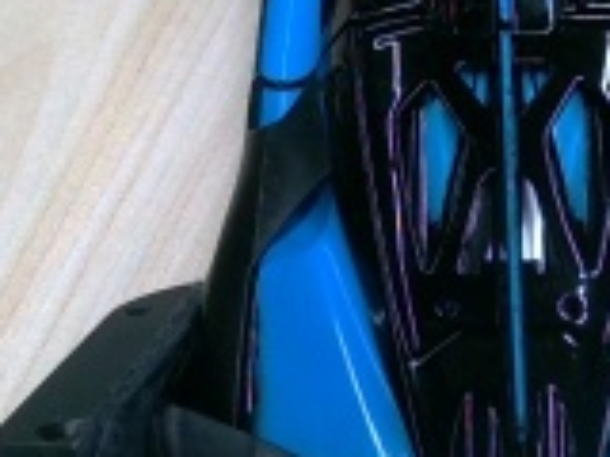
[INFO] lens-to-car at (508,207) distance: 76 millimetres
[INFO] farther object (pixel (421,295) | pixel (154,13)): pixel (154,13)
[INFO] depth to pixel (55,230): 131 millimetres
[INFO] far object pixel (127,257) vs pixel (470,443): pixel (127,257)
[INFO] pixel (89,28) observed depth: 150 millimetres
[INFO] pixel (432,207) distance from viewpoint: 79 millimetres
